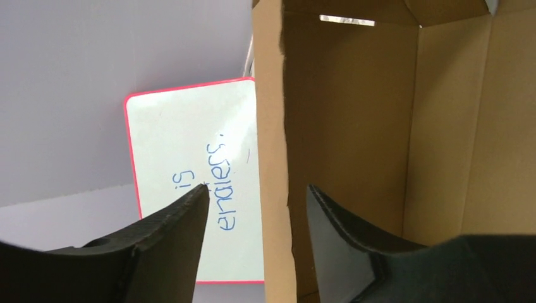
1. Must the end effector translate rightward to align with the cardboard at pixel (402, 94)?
yes
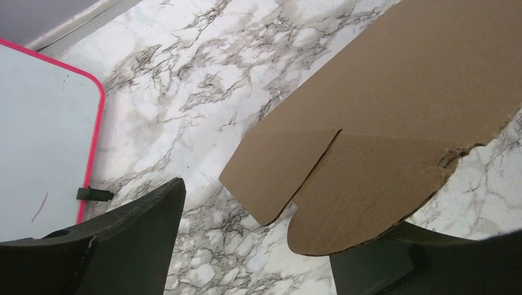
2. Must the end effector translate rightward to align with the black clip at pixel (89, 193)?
no
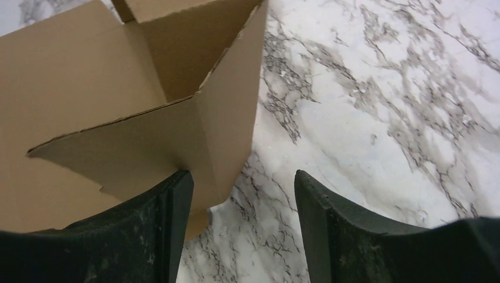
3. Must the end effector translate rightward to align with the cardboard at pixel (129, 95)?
no
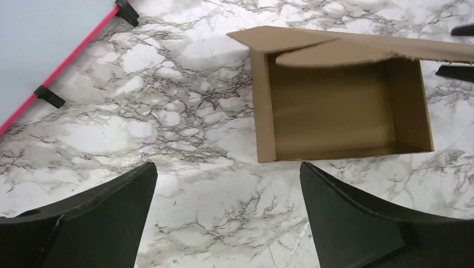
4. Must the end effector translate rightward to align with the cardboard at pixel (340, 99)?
yes
